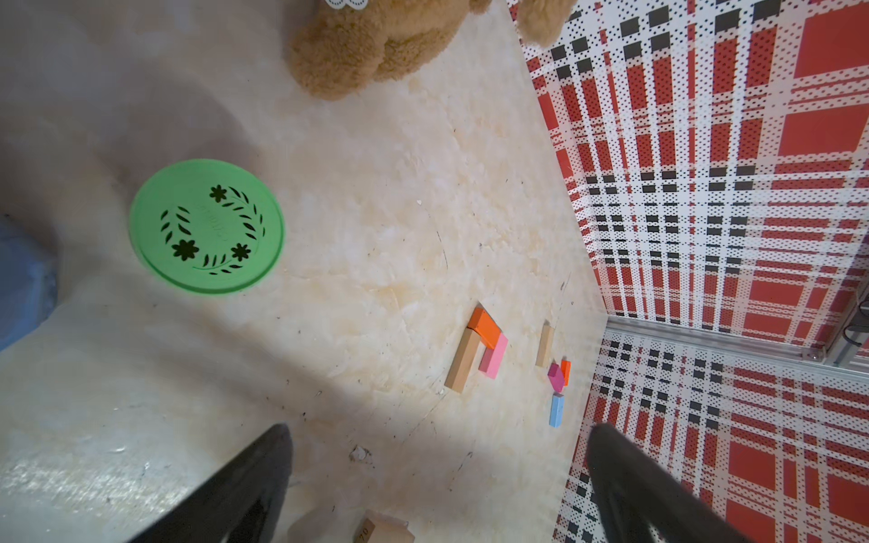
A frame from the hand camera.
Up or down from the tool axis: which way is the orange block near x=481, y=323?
Down.
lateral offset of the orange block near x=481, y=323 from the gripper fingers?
Right 5.8 cm.
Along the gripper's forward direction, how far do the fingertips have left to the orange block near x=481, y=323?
27.7 cm.
